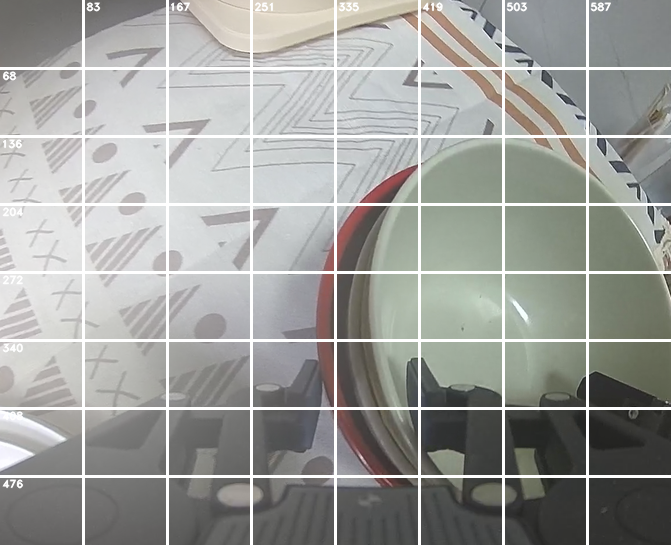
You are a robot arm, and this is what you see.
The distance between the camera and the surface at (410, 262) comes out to 0.191 m.
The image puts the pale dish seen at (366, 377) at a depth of 0.135 m.
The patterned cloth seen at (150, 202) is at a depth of 0.240 m.
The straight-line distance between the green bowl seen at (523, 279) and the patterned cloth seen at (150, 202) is 0.215 m.
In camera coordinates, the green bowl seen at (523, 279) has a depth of 0.208 m.
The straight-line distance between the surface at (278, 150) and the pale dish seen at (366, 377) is 0.180 m.
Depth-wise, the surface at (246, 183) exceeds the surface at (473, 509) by 0.199 m.
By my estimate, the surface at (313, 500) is 0.060 m from the camera.
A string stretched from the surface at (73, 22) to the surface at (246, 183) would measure 0.231 m.
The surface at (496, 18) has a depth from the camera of 0.882 m.
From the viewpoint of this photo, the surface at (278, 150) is 0.269 m away.
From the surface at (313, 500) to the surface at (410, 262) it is 0.142 m.
